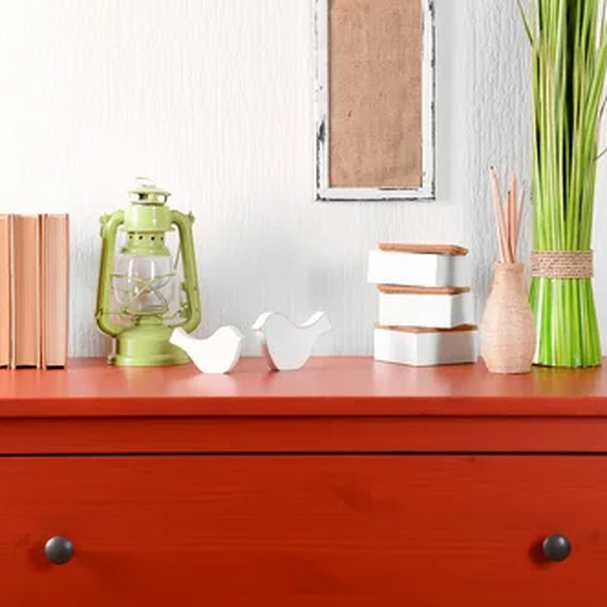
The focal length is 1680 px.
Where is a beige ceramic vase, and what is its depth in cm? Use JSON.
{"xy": [507, 322], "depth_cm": 213.5}
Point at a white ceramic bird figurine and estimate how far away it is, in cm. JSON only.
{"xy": [289, 339], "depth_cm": 217.9}
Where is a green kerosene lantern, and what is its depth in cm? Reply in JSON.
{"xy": [147, 280], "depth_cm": 226.8}
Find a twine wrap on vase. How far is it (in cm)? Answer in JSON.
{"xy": [562, 264], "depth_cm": 223.5}
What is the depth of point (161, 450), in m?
1.980
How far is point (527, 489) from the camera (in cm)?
198.4
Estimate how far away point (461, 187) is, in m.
2.395
